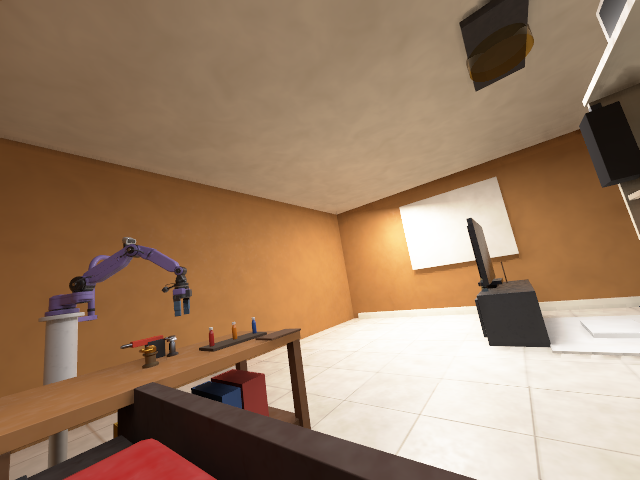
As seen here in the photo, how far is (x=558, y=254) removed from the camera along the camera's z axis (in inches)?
155.52

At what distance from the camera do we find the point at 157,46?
1707 mm

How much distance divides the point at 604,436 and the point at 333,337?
343.3 cm

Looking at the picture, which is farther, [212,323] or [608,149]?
[212,323]

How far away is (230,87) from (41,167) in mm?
2101

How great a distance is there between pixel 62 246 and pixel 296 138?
8.714ft

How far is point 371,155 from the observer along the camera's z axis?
369.9 cm

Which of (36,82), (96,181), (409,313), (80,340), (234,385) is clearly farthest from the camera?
(409,313)

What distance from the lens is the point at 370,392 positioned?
206.6 centimetres

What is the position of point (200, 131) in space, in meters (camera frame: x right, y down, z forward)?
(-1.262, -1.146, 2.617)

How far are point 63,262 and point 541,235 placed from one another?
638.7 centimetres

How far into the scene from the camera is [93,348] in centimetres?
245.0

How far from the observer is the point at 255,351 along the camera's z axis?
1067 mm

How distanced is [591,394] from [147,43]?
3706mm

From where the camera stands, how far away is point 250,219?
433.6 centimetres

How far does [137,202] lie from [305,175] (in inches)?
90.87

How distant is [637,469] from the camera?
3.351 feet

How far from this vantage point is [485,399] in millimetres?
1702

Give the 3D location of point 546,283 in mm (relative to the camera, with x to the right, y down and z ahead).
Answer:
(3674, 706, 4020)

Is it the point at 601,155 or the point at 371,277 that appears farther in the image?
the point at 371,277

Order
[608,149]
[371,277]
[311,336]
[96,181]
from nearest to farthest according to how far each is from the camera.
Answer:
[608,149] → [96,181] → [311,336] → [371,277]

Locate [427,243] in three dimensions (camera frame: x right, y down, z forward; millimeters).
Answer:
(2206, 72, 5086)

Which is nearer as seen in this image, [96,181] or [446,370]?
[446,370]
